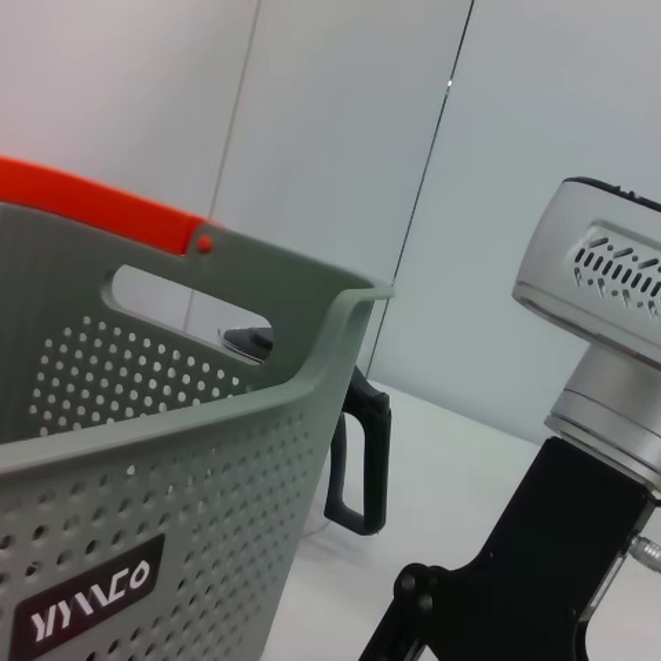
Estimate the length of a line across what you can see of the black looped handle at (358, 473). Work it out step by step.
Physical size: about 9.7 cm
Edges: (353, 532), (368, 383)
Size in pixels = sqrt((368 - 353)^2 + (532 - 383)^2) = 150 px
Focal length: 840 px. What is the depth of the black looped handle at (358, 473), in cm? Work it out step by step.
Distance from the camera = focal length * physical size / size in pixels = 840 * 9.7 / 150 = 54.3 cm
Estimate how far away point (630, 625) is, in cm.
55.2
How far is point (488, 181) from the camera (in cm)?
92.2
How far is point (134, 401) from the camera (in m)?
0.46
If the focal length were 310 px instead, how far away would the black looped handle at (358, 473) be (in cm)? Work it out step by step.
Distance from the camera = focal length * physical size / size in pixels = 310 * 9.7 / 150 = 20.0 cm
